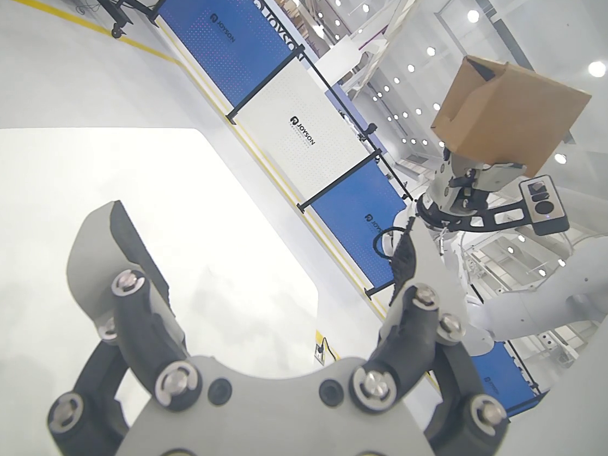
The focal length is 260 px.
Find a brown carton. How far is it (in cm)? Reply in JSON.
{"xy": [500, 113], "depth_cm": 20.8}
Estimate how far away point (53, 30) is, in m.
1.45
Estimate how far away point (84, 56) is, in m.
1.55
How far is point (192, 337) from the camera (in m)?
0.34
